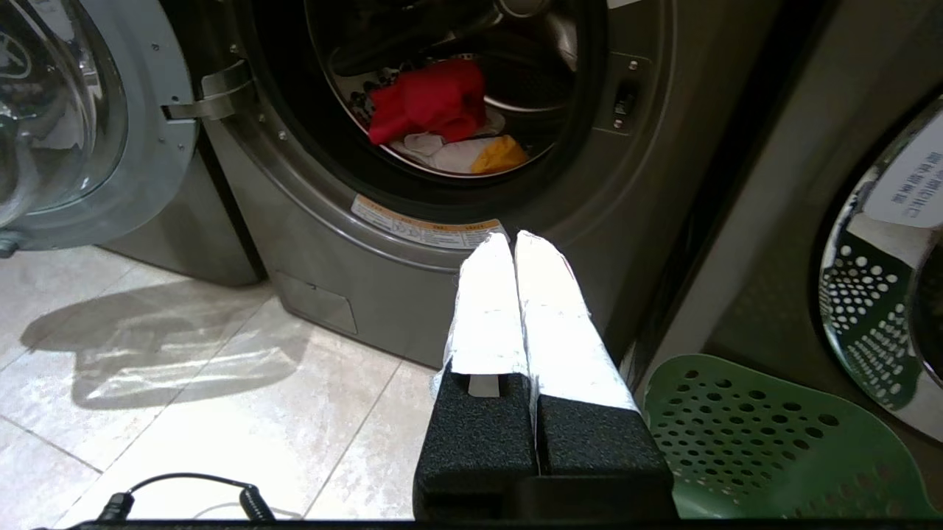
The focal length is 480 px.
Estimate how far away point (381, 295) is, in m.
0.783
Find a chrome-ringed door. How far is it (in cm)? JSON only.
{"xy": [881, 279], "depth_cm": 42.3}
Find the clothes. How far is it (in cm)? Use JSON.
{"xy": [434, 103], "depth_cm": 69.4}
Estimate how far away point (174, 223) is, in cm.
92.3
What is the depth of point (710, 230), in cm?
52.2
